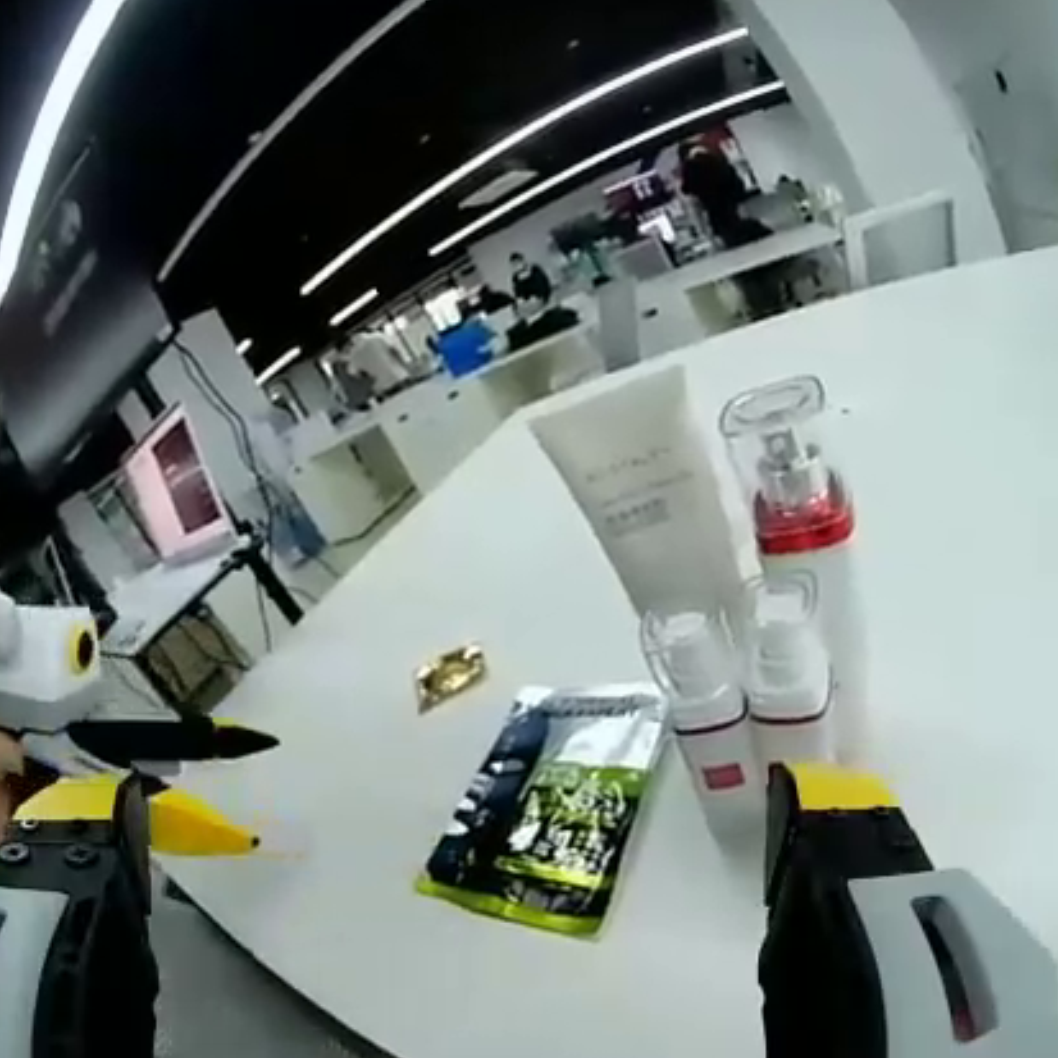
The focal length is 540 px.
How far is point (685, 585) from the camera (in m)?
0.197
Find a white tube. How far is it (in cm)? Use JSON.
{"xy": [644, 508], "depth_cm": 19.2}
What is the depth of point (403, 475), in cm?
423.9
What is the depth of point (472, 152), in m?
3.993
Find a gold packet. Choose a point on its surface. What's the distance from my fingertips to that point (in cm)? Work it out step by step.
Where the fingertips would meet: at (497, 760), depth ≈ 12.8 cm
Gold packet: at (449, 675), depth ≈ 44.6 cm
Forward = object depth − fingertip depth = 44.6 − 12.8 = 31.8 cm
Right of the fingertips ≈ -1.4 cm
Down from the fingertips ≈ 5.8 cm
Total distance = √(forward² + right² + down²) = √(31.8² + (-1.4)² + 5.8²) = 32.4 cm
